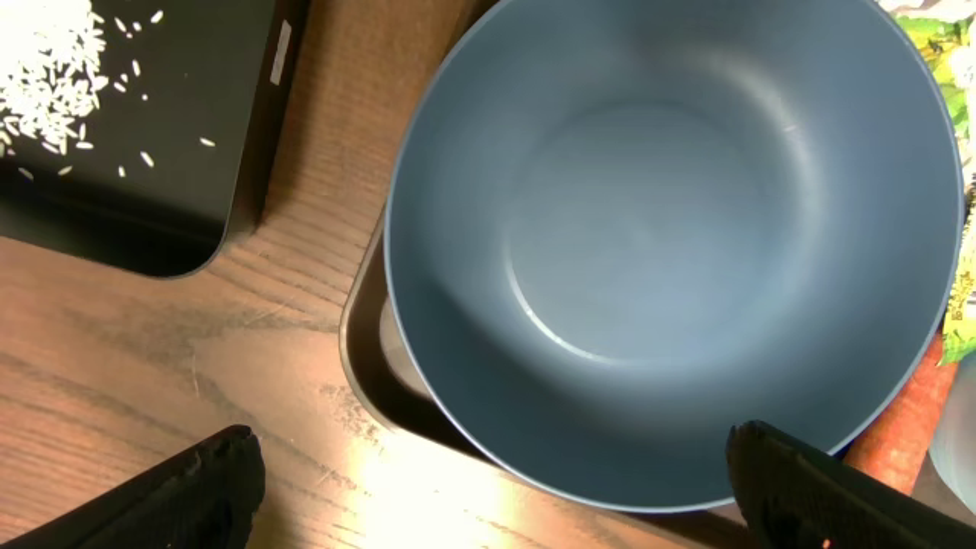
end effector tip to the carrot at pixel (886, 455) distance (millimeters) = 217
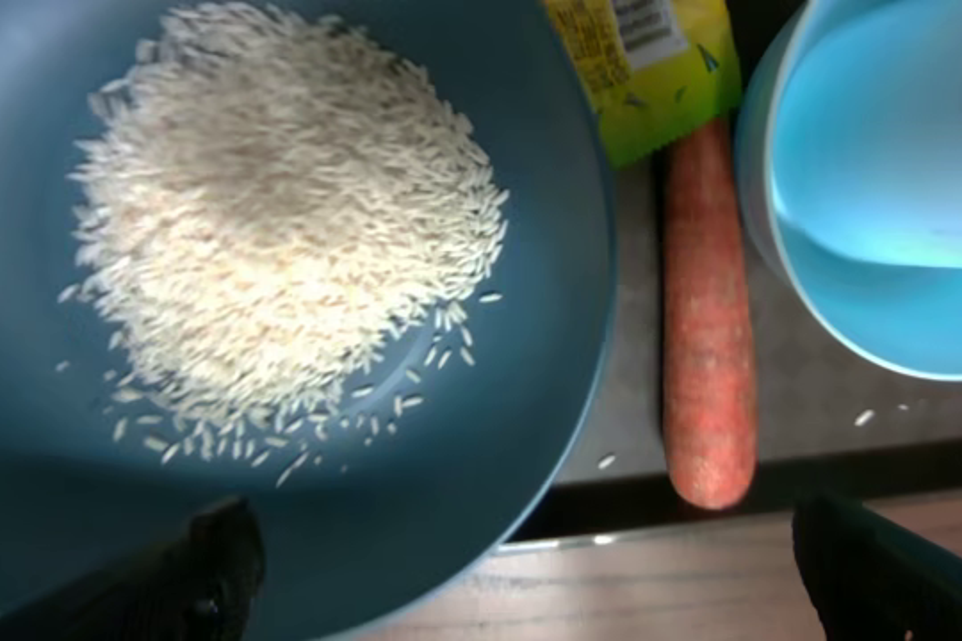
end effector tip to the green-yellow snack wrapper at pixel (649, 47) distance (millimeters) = 113
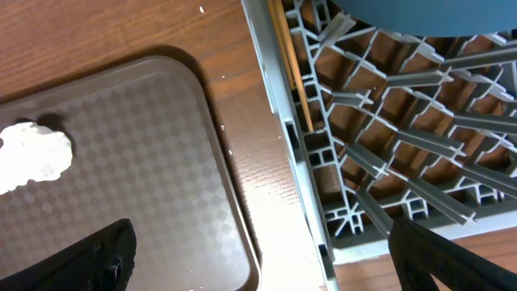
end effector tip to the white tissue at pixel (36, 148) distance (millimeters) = 297
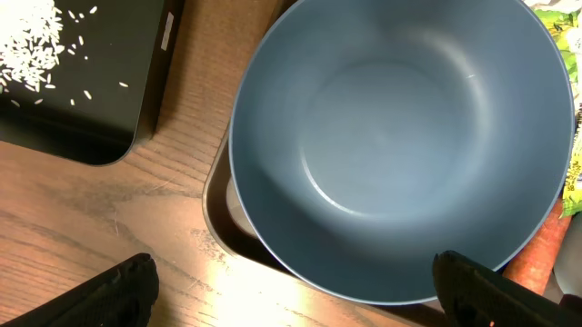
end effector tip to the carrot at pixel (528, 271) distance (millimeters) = 217
